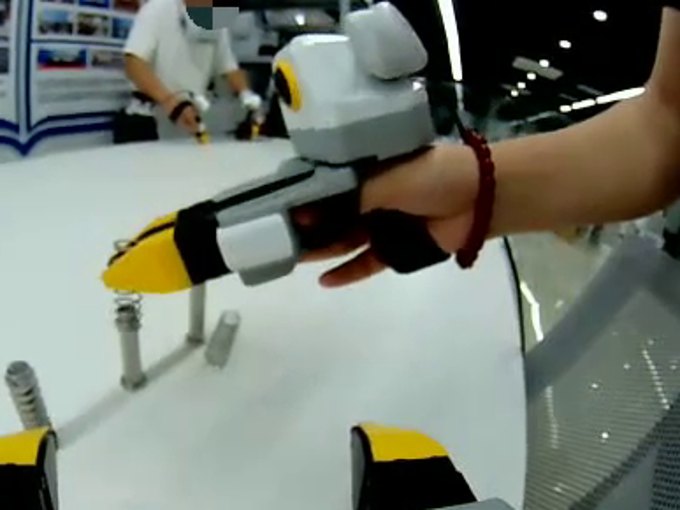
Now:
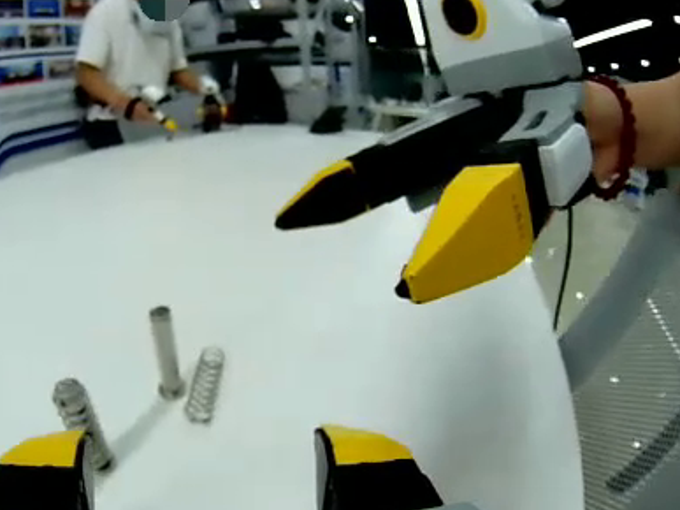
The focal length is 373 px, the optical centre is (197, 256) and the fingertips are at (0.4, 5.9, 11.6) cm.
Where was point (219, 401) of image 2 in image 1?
[232, 352]
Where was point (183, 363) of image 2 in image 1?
[208, 320]
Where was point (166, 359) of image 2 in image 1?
[195, 314]
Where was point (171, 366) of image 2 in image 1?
[198, 321]
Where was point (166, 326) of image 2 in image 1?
[199, 289]
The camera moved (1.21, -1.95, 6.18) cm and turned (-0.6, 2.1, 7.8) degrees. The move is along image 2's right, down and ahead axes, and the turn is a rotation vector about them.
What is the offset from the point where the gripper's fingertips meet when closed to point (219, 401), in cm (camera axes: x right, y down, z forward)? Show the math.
Same point in image 1: (232, 352)
Lens distortion: too large to triangulate
Estimated depth ≈ 20.4 cm
Right of the camera ≈ 1.3 cm
Down from the camera ≈ 8.3 cm
Offset = (right, down, depth) − fingertips = (1.3, 8.3, 20.4) − (0.4, 5.9, 11.6) = (0.9, 2.4, 8.8) cm
Between the fingers? no
